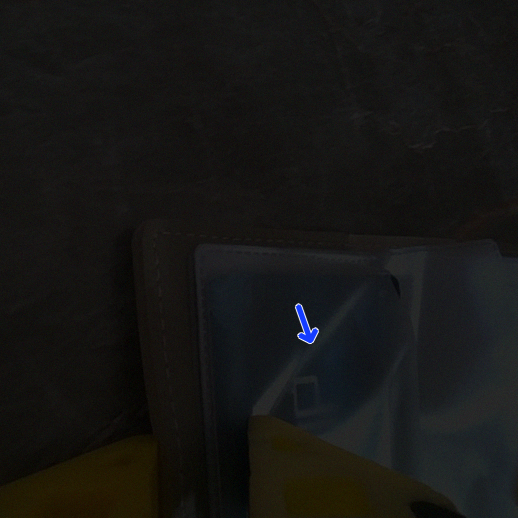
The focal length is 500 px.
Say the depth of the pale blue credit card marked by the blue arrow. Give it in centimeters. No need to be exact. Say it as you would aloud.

eleven centimetres

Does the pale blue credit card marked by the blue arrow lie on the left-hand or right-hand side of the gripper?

right

